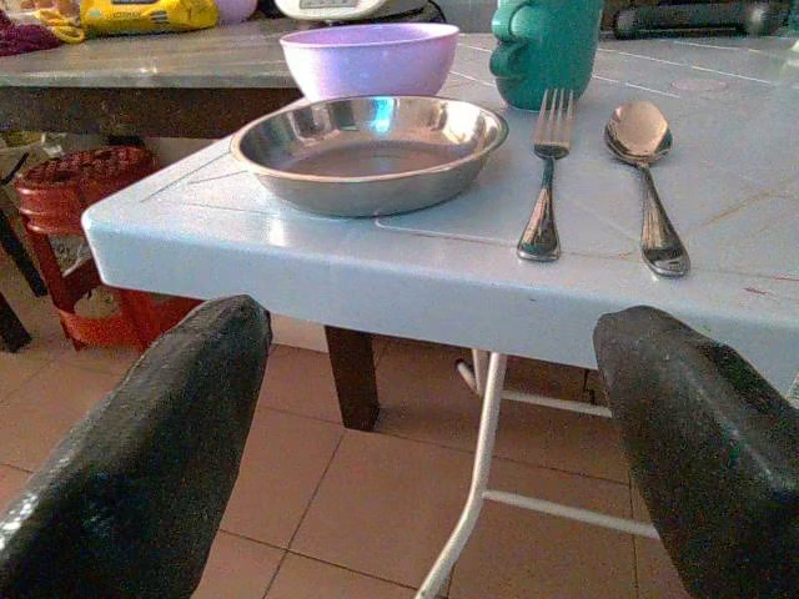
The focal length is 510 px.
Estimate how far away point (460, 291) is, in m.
0.218
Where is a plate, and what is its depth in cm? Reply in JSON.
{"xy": [371, 150], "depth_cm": 34.0}
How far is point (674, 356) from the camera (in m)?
0.077
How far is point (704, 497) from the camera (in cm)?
6.7
